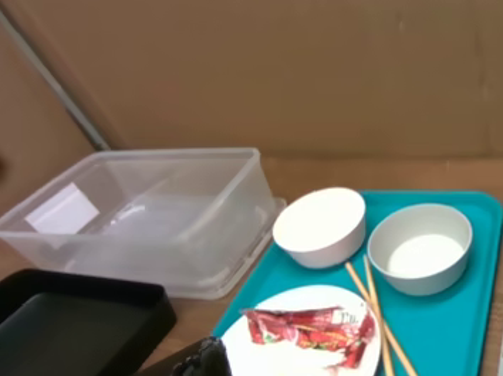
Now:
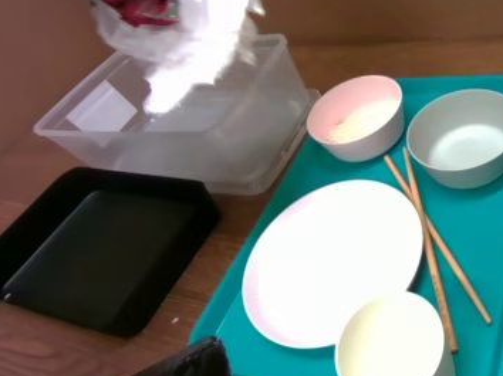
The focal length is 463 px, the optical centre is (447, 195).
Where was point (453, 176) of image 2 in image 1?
[411, 283]
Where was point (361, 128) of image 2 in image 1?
[325, 237]
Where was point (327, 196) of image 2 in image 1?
[287, 301]
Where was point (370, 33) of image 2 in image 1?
[336, 148]
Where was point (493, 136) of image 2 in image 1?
[448, 247]
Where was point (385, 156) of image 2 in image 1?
[347, 263]
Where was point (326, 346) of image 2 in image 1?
out of view
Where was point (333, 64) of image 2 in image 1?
[299, 175]
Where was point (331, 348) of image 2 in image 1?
out of view
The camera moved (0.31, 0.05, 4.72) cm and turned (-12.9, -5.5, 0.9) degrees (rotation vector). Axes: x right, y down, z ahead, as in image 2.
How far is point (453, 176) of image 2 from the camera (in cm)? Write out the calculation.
Same point in image 1: (411, 283)
Lens distortion: small
With the camera's turn undone = (411, 283) rotated by (12.9, 5.5, -0.9) degrees = (456, 178)
Shift in x = 456 − 453 = 3 px, too small to triangulate
Estimated depth ≈ 45.0 cm
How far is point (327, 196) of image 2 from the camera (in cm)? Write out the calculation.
Same point in image 1: (287, 301)
Lens distortion: small
With the camera's turn undone = (287, 301) rotated by (12.9, 5.5, -0.9) degrees = (340, 196)
Shift in x = 340 − 327 = 13 px
Pixels from centre = 340 − 447 = -107 px
Depth = (focal length × move right − pixels from centre × move ahead) ÷ shift = (463 × 0.31 − (-107) × 4.72) ÷ 13 = (143.53 − (-505.04)) ÷ 13 = 648.57 ÷ 13 = 49.9 cm
